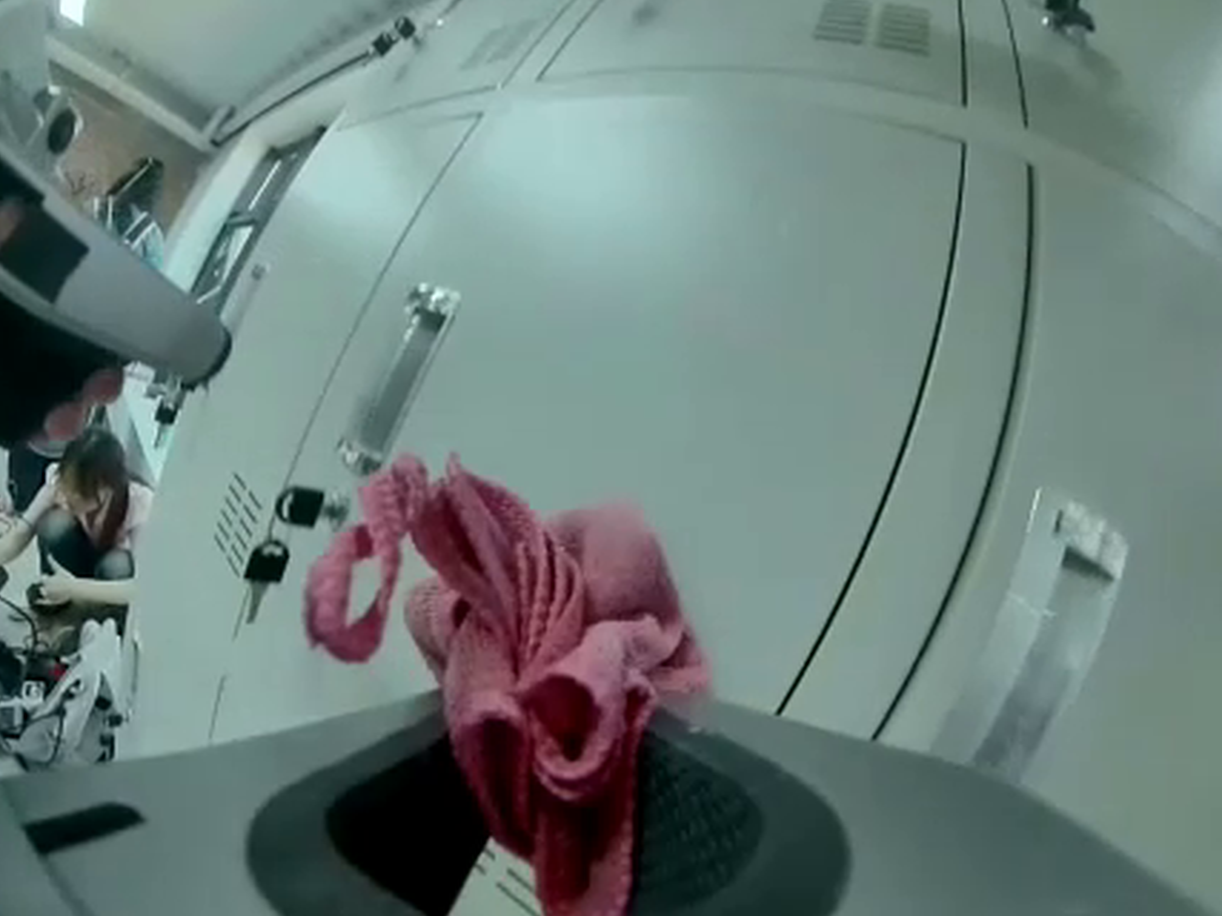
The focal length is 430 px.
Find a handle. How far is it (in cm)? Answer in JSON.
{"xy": [364, 447], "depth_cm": 22.7}
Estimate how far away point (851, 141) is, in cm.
13.8
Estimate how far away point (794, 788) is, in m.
0.056
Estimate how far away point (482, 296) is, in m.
0.210
